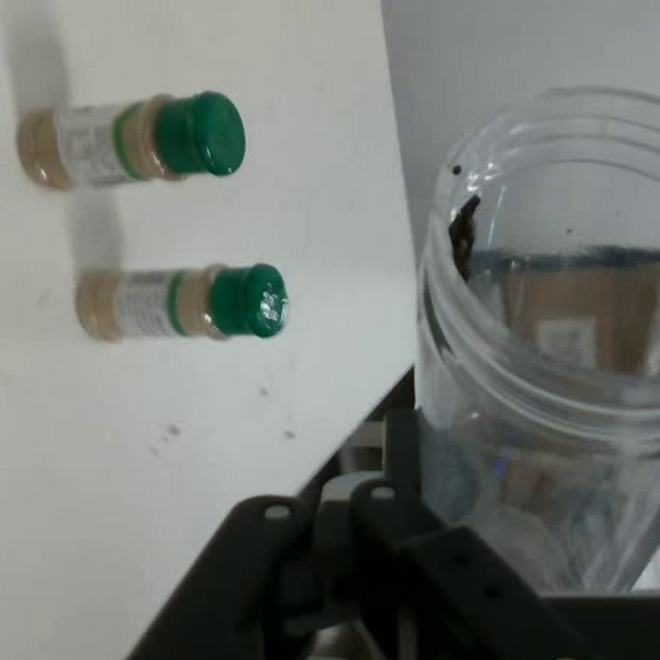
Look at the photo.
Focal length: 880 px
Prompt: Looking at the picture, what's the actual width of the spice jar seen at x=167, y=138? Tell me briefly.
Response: About 0.033 meters.

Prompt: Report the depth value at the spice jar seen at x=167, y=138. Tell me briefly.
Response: The spice jar seen at x=167, y=138 sits about 0.383 meters away.

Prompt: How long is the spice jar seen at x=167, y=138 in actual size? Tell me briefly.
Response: I make the spice jar seen at x=167, y=138 about 0.107 meters.

